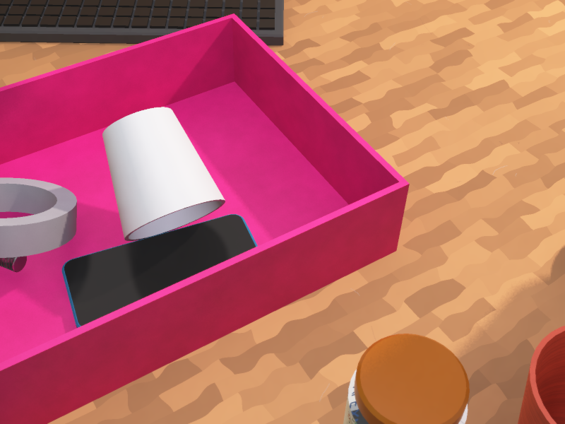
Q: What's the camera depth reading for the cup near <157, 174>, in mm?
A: 529 millimeters
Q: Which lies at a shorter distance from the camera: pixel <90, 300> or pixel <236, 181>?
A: pixel <90, 300>
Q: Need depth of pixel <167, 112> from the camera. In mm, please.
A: 555 millimeters
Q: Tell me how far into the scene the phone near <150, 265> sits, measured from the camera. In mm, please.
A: 566 millimeters
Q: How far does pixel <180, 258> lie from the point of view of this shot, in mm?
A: 571 millimeters
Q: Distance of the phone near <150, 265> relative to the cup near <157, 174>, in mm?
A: 77 millimeters
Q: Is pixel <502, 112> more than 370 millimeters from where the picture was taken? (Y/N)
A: Y
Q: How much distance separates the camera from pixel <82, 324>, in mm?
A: 529 millimeters
